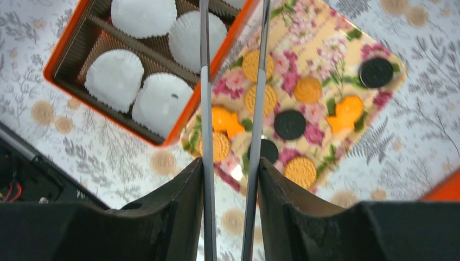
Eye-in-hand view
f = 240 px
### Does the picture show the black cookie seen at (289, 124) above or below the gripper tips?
above

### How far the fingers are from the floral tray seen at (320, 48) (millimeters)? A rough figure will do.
280

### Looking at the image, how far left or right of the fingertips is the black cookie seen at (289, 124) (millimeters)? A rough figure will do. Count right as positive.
+85

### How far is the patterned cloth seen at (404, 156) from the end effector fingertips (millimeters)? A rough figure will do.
334

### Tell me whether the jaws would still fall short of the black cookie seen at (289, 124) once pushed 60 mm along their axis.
yes

